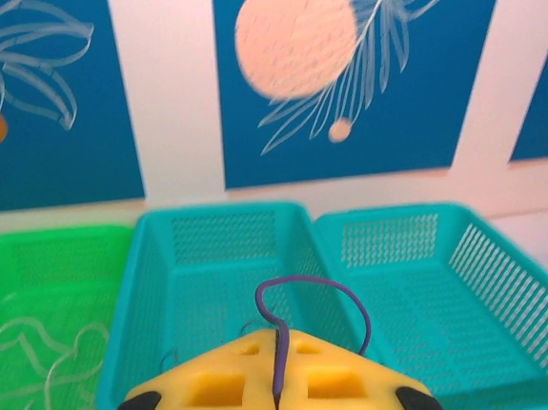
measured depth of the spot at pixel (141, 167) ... 55.8 centimetres
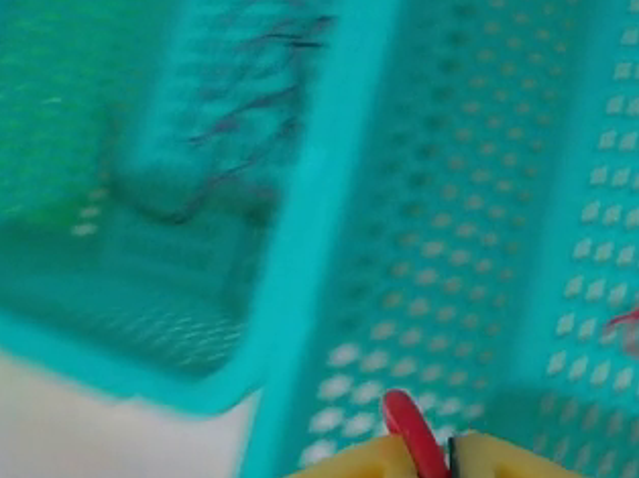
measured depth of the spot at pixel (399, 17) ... 25.9 centimetres
